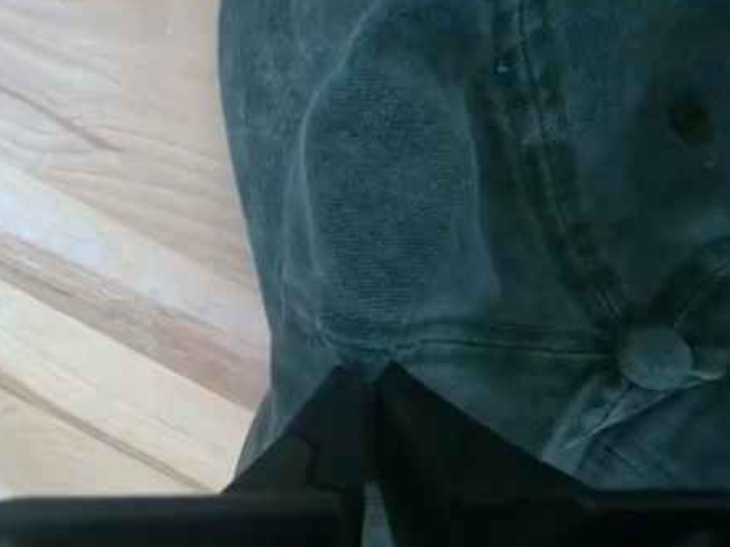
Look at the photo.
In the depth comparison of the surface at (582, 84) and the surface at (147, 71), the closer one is the surface at (582, 84).
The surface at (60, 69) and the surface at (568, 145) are 17.5 centimetres apart.
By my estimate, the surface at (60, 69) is 18.5 centimetres from the camera.
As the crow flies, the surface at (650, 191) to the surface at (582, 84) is 3.8 centimetres.
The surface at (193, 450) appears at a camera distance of 21.9 centimetres.
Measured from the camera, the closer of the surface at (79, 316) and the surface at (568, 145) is the surface at (568, 145).
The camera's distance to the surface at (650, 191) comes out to 16.4 centimetres.
